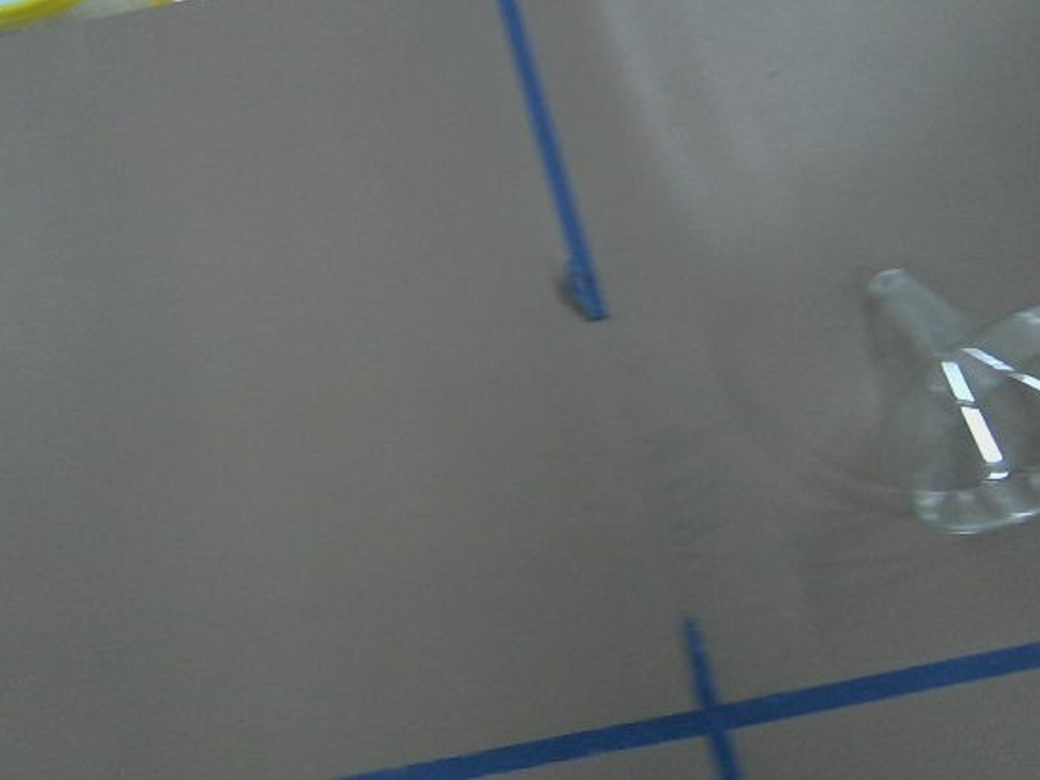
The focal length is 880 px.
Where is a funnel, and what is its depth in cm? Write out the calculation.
Position in the image: (968, 457)
Endpoints: (959, 313), (959, 532)
Size in the image = 532 − 313 = 219 px
Physical size ≈ 9.7 cm
Distance = focal length × physical size ÷ size in the image = 880 × 9.7 ÷ 219 = 39.0 cm
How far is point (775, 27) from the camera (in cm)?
44.0
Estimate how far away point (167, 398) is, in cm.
41.4
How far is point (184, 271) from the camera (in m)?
0.430
